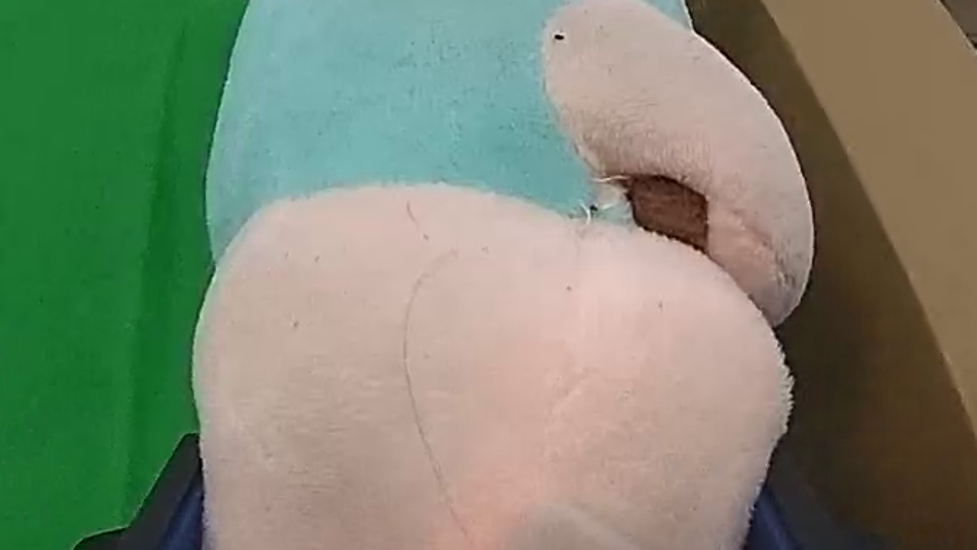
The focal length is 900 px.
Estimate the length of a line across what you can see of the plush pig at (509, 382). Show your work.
Physical size ≈ 6.9 cm
Opposite edges: (193, 379), (791, 385)
Size in pixels = √((791 − 193)² + (385 − 379)²) = 598 px
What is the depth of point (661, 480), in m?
0.090
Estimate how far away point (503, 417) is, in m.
0.091
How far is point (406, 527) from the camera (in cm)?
8.8
